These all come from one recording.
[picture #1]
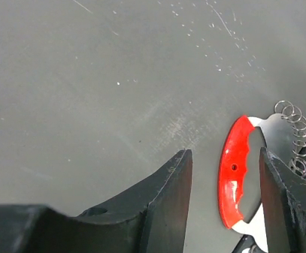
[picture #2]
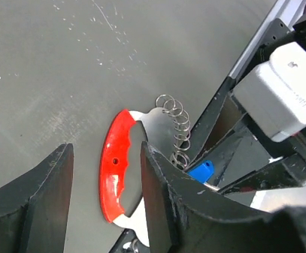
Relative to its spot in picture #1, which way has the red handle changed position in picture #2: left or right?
Left
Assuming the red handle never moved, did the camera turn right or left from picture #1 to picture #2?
Right
